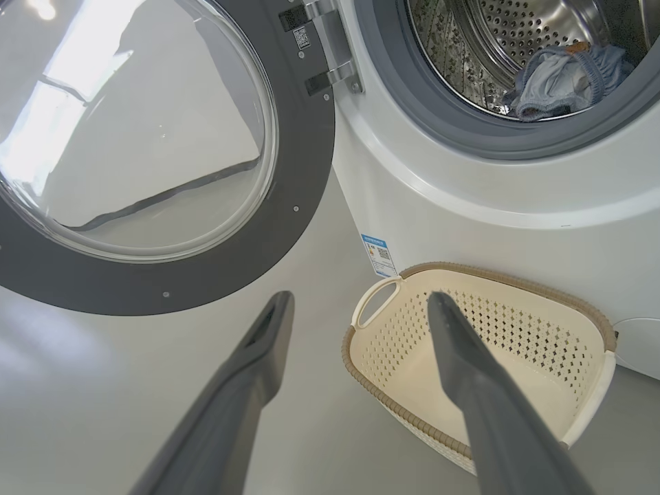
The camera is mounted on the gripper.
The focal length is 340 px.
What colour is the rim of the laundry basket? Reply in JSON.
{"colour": "brown"}
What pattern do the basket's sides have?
Rows of small holes
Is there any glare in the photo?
Yes, there is bright glare on the round glass door at the upper left.
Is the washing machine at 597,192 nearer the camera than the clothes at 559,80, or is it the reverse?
the washing machine
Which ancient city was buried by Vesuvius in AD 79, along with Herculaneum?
Pompeii was buried by the eruption of Vesuvius in AD 79.
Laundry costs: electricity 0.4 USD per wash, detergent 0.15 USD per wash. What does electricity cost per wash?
Electricity costs 0.4 USD per wash.
